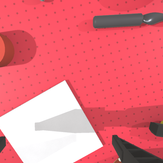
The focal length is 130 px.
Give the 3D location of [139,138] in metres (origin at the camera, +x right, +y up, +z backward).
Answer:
(0.076, -0.075, -0.182)

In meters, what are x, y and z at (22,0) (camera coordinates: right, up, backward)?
(-0.066, 0.090, -0.146)

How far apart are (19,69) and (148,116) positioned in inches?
6.79

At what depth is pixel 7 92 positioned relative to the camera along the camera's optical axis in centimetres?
15.6

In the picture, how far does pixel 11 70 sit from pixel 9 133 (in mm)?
77

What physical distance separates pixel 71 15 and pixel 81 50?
0.135 ft

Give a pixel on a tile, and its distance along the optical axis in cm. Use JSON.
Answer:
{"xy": [50, 128], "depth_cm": 16.3}

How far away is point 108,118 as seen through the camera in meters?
0.17

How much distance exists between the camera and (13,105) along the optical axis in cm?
15.9

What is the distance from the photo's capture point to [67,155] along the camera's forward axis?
0.17m

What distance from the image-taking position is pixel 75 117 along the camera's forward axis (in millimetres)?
165

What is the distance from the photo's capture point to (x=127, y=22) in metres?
0.15

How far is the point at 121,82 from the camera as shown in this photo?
0.17 metres

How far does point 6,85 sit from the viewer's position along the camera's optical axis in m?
0.15

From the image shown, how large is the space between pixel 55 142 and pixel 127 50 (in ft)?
0.47
